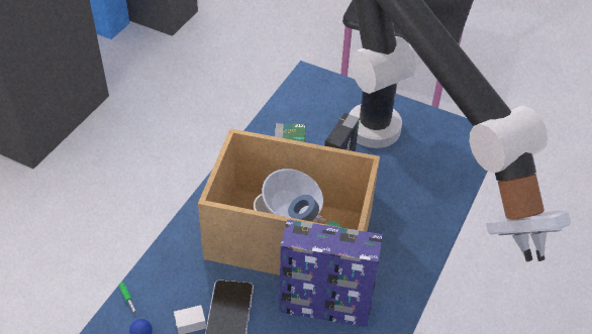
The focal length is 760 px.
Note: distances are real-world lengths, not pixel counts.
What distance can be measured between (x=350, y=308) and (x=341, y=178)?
277mm

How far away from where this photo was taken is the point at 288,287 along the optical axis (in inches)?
53.18

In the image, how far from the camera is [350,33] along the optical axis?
2.877 meters

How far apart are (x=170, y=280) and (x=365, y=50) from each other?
1.988ft

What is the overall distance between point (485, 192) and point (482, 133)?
158.2 centimetres

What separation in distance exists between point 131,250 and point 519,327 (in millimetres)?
1337

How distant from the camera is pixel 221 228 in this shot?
1408 mm

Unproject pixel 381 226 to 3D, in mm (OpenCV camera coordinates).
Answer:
(175, 122, 1562)

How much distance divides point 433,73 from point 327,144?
24.6cm

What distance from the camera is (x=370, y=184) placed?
1413mm

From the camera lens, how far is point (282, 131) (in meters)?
1.571

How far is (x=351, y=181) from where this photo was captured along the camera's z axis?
151.6 centimetres

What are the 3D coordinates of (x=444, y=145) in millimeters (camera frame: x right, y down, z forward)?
(337, -48, 1726)

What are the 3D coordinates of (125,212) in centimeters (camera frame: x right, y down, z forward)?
(-61.9, 16.5, 277.5)

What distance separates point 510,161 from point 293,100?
0.628 meters

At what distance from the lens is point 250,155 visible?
1.532 metres

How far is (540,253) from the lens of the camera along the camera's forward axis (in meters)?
1.369

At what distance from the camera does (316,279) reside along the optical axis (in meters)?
1.317
